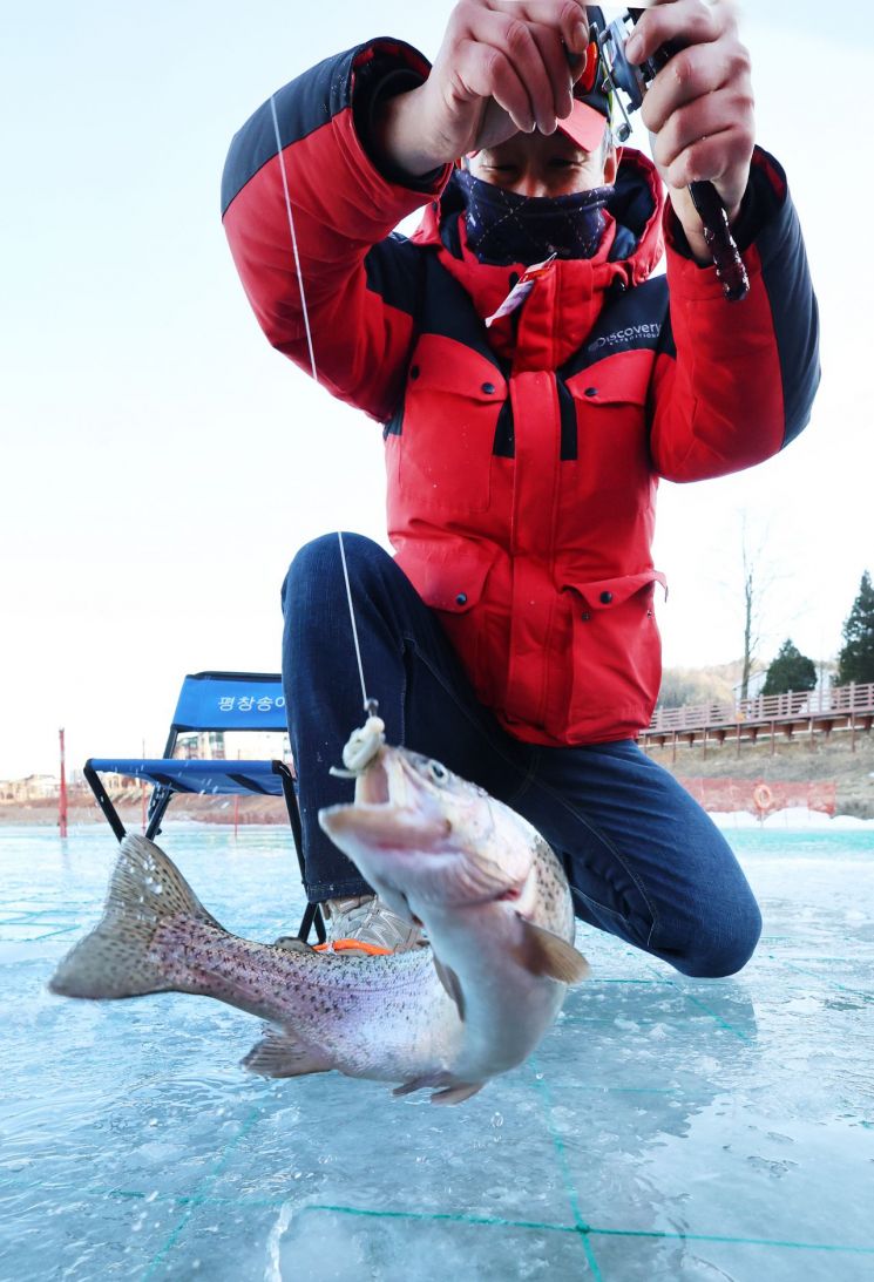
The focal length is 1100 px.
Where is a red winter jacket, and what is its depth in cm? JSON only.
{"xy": [521, 389], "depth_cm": 136.6}
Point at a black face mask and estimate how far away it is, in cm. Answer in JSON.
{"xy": [530, 222], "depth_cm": 133.8}
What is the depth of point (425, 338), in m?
1.408
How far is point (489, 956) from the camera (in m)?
0.649
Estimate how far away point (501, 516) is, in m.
1.361
